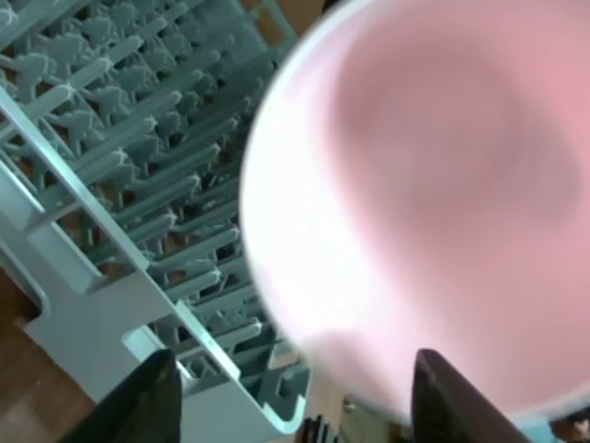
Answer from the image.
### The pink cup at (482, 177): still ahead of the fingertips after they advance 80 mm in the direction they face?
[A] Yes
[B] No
B

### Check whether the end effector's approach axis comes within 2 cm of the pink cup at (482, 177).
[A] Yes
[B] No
B

